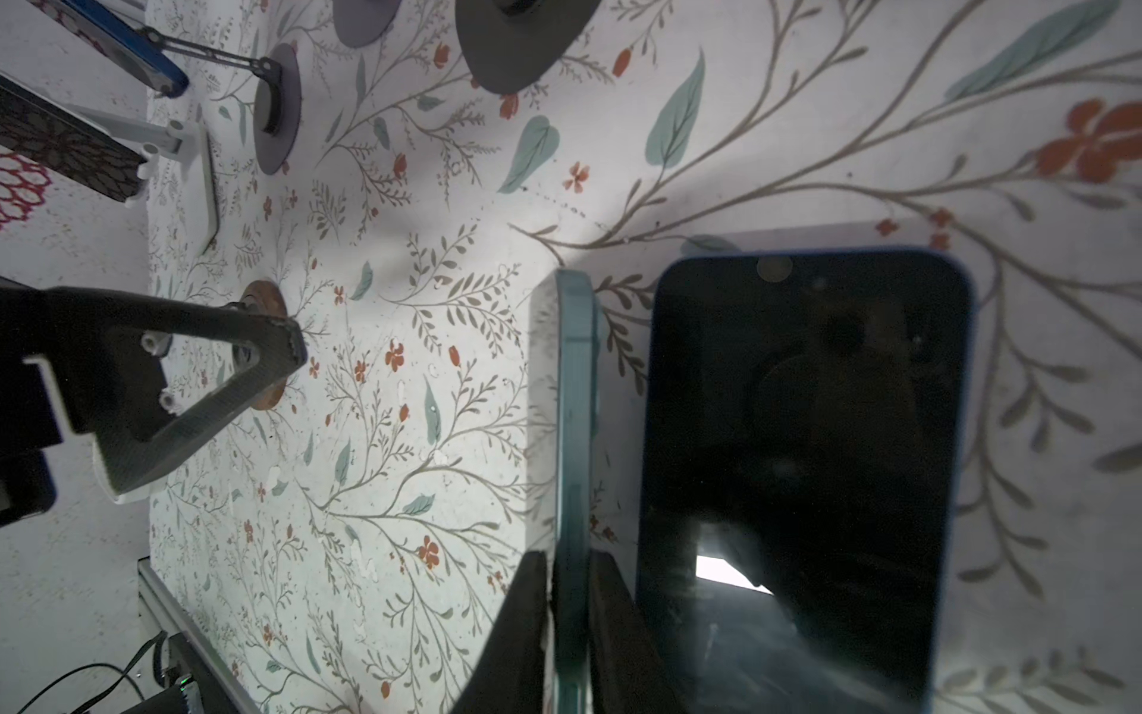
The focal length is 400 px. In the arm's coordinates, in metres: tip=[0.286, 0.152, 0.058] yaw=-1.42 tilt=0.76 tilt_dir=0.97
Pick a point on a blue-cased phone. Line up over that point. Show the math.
Blue-cased phone: pixel (803, 433)
Going straight down, the gripper lands at: (639, 523)
Offset right in the picture ≈ 0.045 m
Offset up in the picture ≈ 0.032 m
Picture right, in the arm's axes = (cos(yaw), sin(yaw)) = (cos(-1.42), sin(-1.42)) = (0.150, -0.989)
Picture up, in the arm's axes = (-sin(yaw), cos(yaw)) = (0.989, 0.150)
Move = offset right · picture right + offset up · picture up = 0.045 · (0.150, -0.989) + 0.032 · (0.989, 0.150) = (0.038, -0.040) m
Goal = tip + move = (0.286, 0.152) + (0.038, -0.040) = (0.324, 0.112) m
Length of the move = √(0.038² + (-0.040)²) = 0.055 m
Lined up to begin with (within 0.02 m)? 0.055 ≥ 0.02, so no
